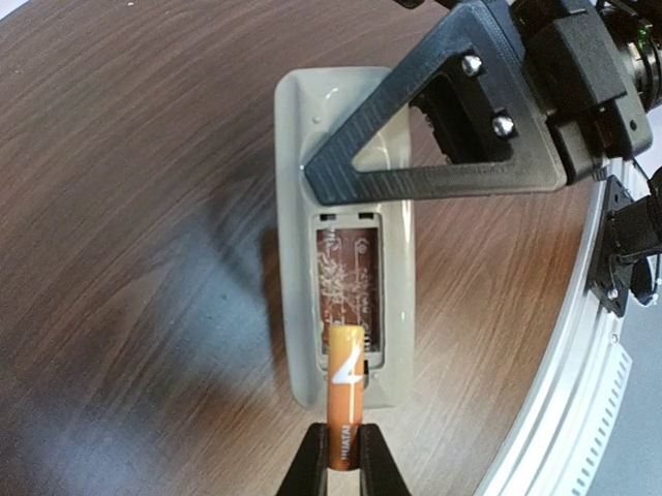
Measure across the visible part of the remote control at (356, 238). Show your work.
True size ≈ 4.8 cm
Edges: (278, 243), (414, 236)
Size in the image = √((414 − 278)² + (243 − 236)²) = 136 px
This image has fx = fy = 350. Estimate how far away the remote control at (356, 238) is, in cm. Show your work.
Distance from the camera = focal length × true size / size in the image = 350 × 4.8 / 136 = 12.4 cm
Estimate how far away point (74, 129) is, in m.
0.209
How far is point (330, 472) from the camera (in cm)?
18.9
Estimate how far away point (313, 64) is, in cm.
28.5
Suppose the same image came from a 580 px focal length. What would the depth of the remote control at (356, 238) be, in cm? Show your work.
Distance from the camera = focal length × true size / size in the image = 580 × 4.8 / 136 = 20.5 cm
